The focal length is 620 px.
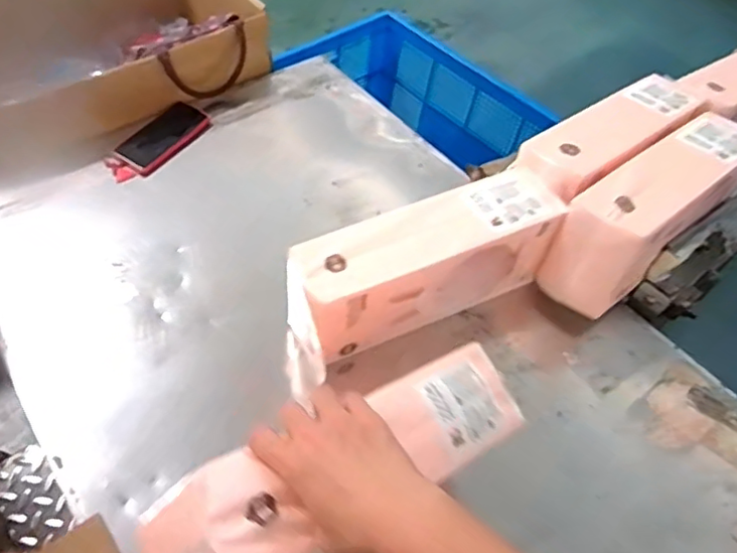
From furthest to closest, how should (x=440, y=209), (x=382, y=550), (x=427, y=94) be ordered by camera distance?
(x=427, y=94) → (x=440, y=209) → (x=382, y=550)

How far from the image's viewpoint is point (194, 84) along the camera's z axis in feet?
3.396

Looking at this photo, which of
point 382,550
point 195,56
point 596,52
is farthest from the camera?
point 596,52

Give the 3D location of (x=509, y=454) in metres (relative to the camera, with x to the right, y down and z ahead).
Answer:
(0.150, 0.193, 0.702)

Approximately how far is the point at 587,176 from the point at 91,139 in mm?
714

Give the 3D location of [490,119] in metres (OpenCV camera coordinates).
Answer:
(0.331, -0.439, 1.761)

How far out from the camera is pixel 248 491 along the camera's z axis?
16.95 inches

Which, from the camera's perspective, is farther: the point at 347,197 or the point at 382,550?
the point at 347,197

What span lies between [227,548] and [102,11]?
1.098 metres

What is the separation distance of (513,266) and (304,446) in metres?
0.463

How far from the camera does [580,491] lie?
27.28 inches

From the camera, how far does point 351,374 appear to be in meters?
0.801

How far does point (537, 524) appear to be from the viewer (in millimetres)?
650

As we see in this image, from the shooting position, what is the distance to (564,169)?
804 millimetres

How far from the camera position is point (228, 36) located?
1.013 m

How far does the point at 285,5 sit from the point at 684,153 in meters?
2.127

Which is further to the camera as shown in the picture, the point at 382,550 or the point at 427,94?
the point at 427,94

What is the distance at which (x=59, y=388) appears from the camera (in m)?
0.706

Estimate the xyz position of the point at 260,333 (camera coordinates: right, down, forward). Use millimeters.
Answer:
(-140, 72, 778)

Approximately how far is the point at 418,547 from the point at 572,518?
0.344 metres

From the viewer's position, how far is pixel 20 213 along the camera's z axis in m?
0.841

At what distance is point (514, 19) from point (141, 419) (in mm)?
2358

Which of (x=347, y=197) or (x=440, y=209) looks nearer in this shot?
(x=440, y=209)
